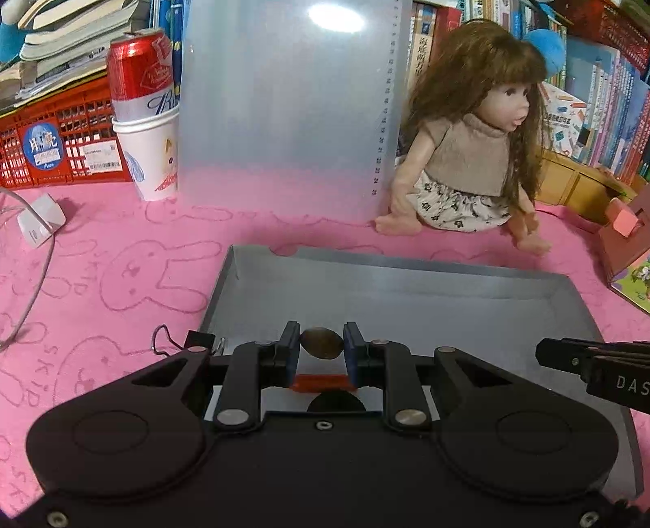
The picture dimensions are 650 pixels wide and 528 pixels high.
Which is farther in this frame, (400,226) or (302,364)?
(400,226)

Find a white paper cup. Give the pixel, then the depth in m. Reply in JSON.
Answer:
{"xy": [148, 159], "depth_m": 0.260}

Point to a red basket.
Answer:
(48,138)

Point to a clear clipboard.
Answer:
(284,122)

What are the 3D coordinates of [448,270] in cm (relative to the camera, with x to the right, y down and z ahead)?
(9.5, 1.1, 21.7)

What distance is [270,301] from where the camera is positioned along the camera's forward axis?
20.9 centimetres

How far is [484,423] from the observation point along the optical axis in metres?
0.052

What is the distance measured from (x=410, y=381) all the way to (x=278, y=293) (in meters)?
0.150

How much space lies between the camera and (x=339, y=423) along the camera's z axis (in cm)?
5.9

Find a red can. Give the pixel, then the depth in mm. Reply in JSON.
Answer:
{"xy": [140, 69], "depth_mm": 194}

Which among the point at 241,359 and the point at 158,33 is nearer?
the point at 241,359

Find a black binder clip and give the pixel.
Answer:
(195,339)

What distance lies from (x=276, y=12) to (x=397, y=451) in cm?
33.3

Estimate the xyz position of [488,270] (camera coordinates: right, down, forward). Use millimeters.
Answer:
(134, 12, 220)

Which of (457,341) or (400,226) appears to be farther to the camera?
(400,226)

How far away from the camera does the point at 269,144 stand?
281 millimetres

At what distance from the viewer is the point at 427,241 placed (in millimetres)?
287

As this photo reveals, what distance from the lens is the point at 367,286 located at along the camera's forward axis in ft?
0.723

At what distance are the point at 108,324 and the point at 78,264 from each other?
90 mm

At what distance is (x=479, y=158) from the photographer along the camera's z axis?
0.906ft

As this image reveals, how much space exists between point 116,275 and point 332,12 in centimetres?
31.3

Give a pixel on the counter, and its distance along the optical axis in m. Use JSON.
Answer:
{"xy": [122, 284], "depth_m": 0.208}

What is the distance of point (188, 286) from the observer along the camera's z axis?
21.7 centimetres
